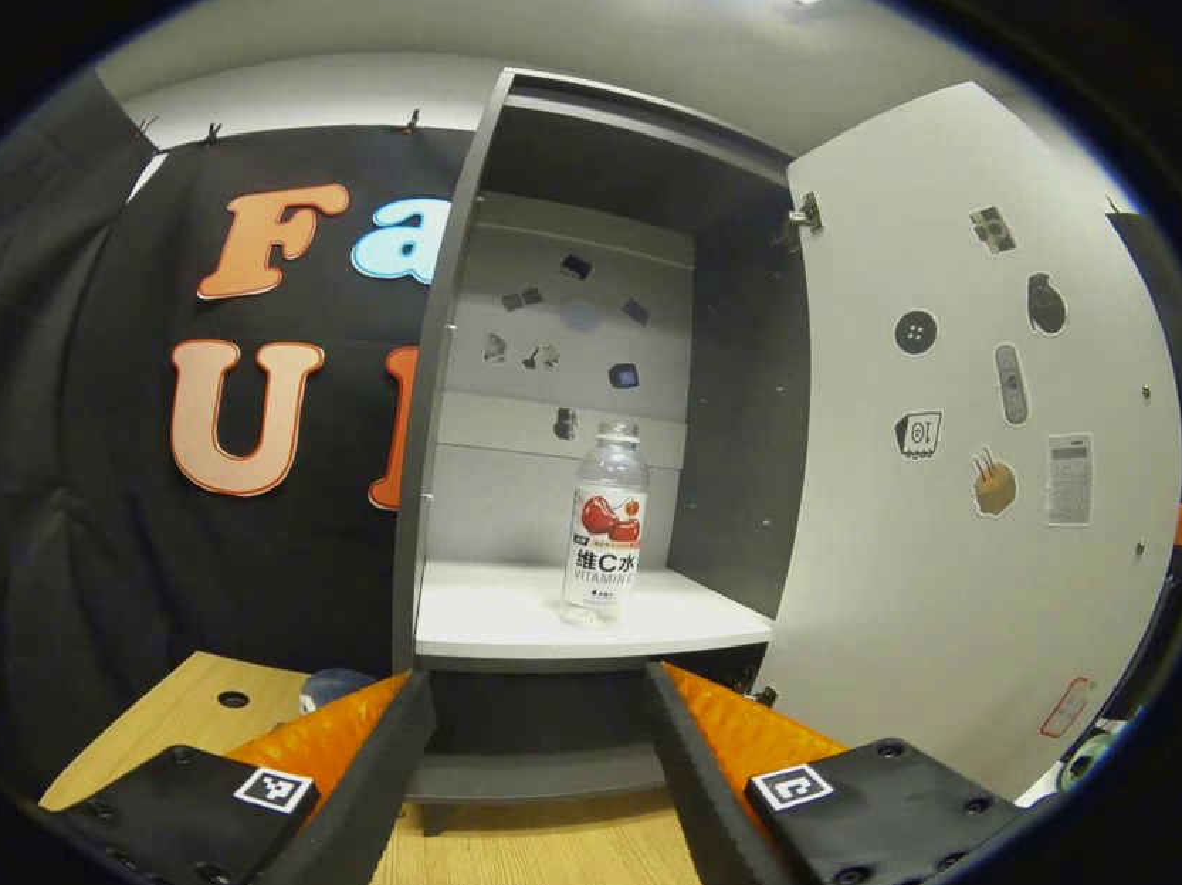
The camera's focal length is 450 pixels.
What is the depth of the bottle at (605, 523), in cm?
16.5
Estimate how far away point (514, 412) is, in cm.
26.4
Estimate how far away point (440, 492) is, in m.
0.259
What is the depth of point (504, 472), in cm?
26.6
